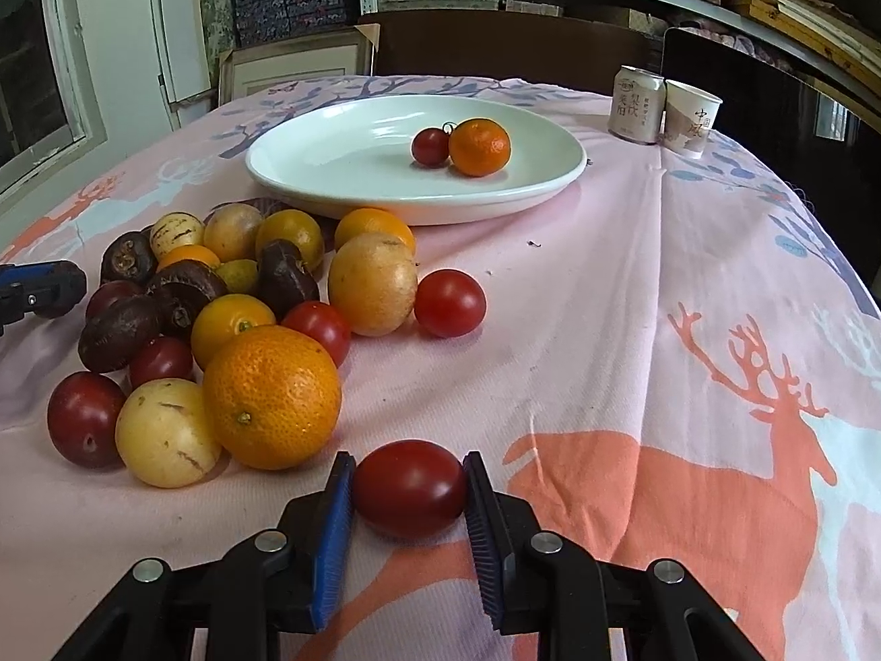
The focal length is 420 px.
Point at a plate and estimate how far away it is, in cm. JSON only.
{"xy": [334, 160], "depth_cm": 31.6}
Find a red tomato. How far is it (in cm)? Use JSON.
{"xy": [409, 488], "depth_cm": 10.4}
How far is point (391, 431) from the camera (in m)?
0.14
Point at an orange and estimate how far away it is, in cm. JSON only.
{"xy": [271, 388], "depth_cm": 11.6}
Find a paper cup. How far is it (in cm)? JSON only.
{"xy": [690, 108], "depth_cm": 32.0}
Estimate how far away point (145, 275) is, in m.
0.20
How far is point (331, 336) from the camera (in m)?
0.15
